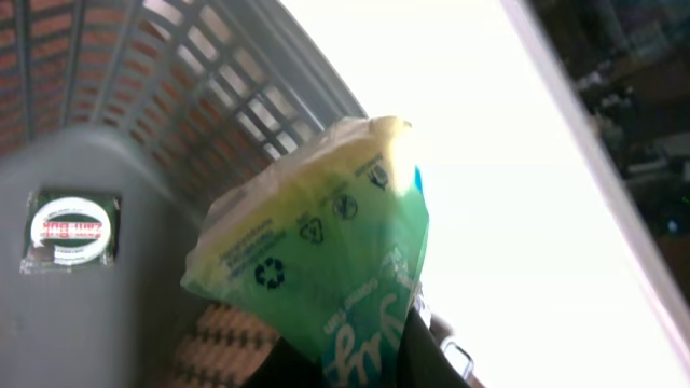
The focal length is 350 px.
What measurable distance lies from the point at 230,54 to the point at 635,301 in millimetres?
546

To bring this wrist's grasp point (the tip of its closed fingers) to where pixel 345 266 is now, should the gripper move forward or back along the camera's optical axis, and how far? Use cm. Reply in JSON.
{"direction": "back", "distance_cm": 2.1}

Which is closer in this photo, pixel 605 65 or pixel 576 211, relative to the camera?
pixel 576 211

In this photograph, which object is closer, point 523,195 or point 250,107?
point 250,107

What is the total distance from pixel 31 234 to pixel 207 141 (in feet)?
0.568

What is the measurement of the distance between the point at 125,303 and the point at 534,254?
1.552 ft

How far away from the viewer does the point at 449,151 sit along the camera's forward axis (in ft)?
1.326

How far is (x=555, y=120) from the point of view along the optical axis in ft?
1.131

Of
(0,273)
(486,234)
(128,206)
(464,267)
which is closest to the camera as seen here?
(0,273)

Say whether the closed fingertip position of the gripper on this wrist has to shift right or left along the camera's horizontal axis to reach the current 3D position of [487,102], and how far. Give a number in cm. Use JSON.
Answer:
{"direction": "right", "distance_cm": 14.6}

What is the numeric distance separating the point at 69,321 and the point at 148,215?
11.9cm

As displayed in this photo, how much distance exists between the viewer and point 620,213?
0.407m

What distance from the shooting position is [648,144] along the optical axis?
6.479 feet

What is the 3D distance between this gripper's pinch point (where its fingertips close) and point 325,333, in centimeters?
2.7

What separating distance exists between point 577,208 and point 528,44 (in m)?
0.195

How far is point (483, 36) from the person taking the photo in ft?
1.048

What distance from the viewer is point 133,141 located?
373mm

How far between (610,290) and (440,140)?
29.8 cm

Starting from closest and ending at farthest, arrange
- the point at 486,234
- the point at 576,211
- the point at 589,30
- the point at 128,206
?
the point at 128,206, the point at 576,211, the point at 486,234, the point at 589,30

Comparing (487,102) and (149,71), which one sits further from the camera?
(487,102)

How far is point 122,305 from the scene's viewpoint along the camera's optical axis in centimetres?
33.9

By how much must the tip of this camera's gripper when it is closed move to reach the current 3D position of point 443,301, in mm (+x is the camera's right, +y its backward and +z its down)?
(163, -491, 145)

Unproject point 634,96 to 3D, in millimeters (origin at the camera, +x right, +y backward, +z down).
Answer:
(1628, -1963, -559)

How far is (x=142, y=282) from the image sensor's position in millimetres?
357

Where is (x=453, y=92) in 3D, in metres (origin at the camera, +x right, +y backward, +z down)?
(0.111, -0.364, -0.107)

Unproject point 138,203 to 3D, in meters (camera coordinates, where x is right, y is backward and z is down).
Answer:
(-0.225, -0.376, 0.009)

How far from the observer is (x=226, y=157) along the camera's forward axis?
341 millimetres
